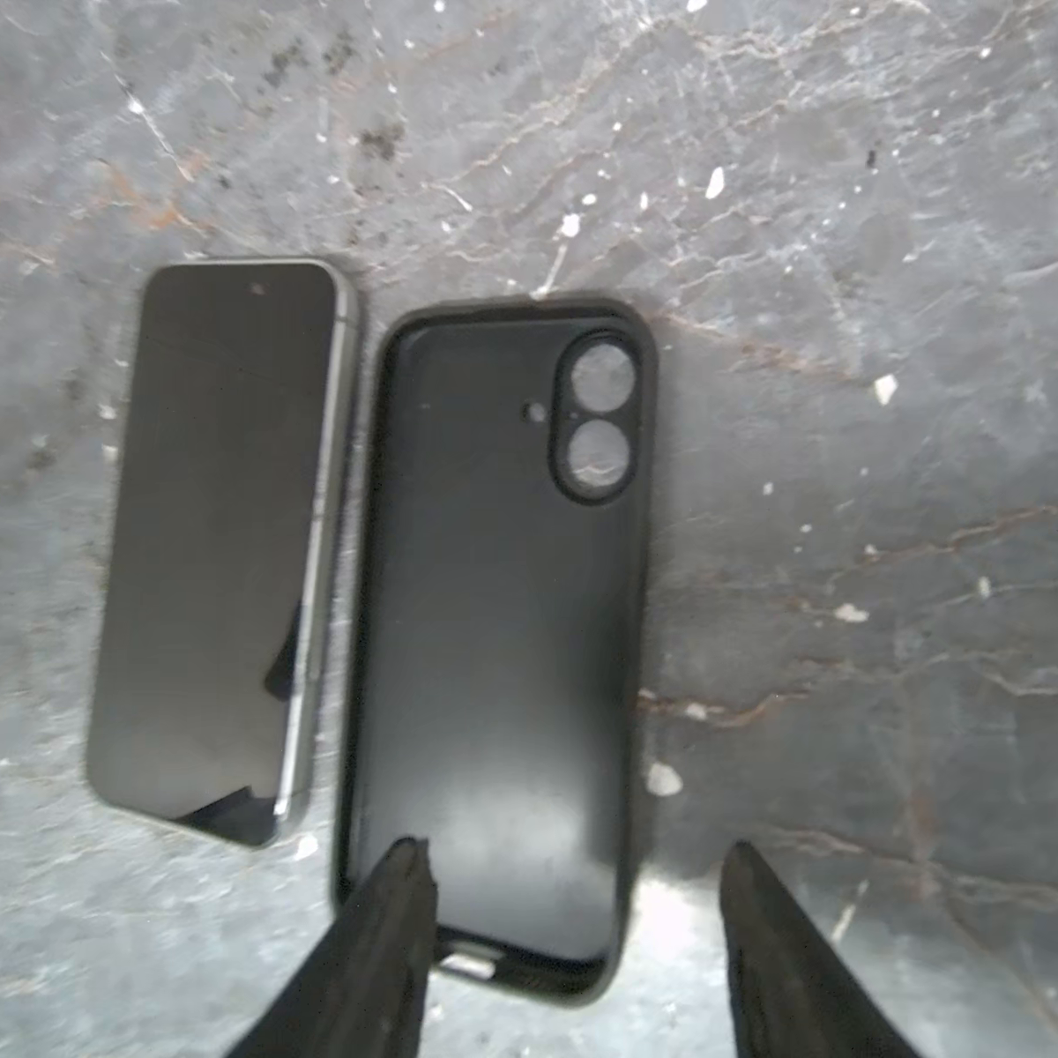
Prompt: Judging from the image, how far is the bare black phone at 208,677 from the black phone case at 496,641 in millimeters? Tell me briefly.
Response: Best guess: 86mm.

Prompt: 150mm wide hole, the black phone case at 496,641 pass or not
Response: Yes.

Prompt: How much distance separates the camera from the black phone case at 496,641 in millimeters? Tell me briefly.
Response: Estimated at 147mm.

